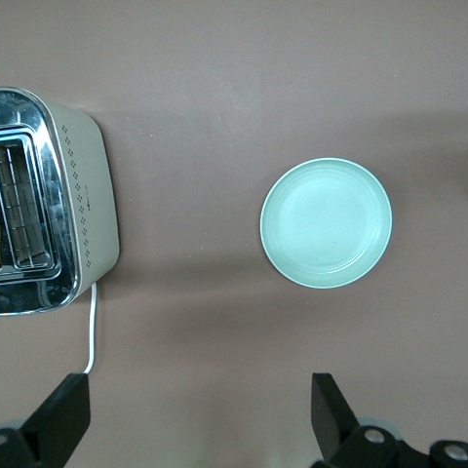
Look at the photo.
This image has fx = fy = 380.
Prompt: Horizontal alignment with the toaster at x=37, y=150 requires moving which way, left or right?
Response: Left.

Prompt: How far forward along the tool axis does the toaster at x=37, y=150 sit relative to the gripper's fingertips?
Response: 0.247 meters.

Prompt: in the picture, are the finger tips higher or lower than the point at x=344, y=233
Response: Lower.

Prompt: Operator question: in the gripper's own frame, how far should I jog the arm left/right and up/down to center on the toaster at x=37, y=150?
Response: Left by 0.190 meters, up by 0.134 meters.

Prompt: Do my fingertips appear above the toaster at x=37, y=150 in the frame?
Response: No.

